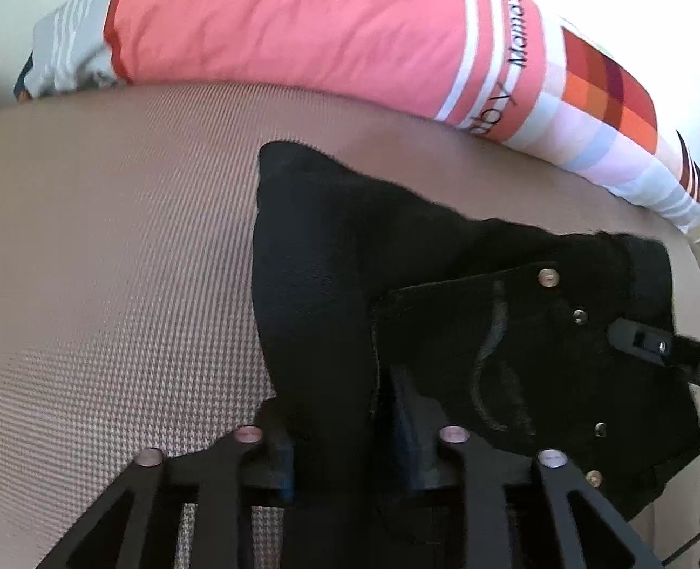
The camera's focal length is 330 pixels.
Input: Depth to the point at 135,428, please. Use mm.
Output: 107 millimeters
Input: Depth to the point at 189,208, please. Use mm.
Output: 166 millimeters
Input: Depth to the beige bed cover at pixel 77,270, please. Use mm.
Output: 131 millimeters
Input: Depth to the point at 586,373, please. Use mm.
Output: 137 millimeters
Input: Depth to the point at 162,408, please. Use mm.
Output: 115 millimeters
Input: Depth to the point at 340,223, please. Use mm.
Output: 131 millimeters
